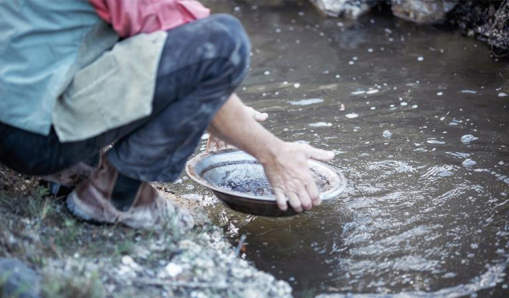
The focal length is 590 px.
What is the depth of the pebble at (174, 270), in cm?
288.3
